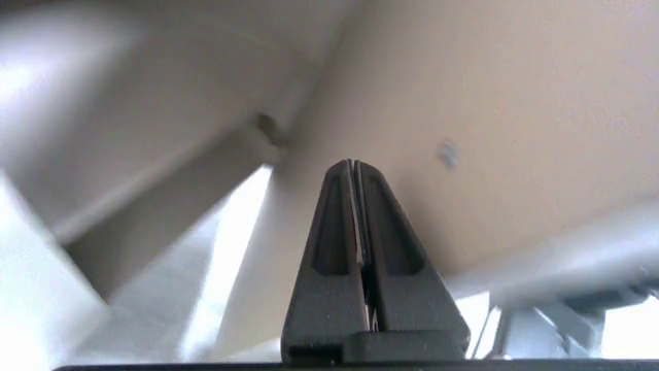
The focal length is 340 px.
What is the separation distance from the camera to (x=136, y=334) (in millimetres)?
580
